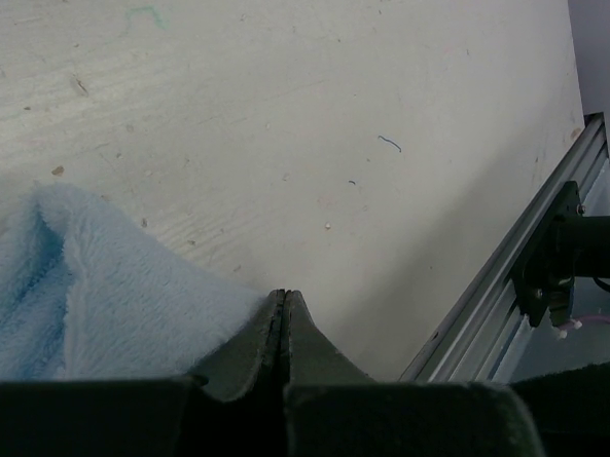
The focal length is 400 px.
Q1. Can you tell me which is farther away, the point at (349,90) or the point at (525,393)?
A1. The point at (349,90).

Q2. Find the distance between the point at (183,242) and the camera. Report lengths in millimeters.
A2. About 154 mm.

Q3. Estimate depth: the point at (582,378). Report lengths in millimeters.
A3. About 120 mm.

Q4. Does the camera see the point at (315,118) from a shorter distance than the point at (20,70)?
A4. Nope.

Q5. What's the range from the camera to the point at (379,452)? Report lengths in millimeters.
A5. About 30 mm.

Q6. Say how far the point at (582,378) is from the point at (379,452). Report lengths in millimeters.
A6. About 123 mm.

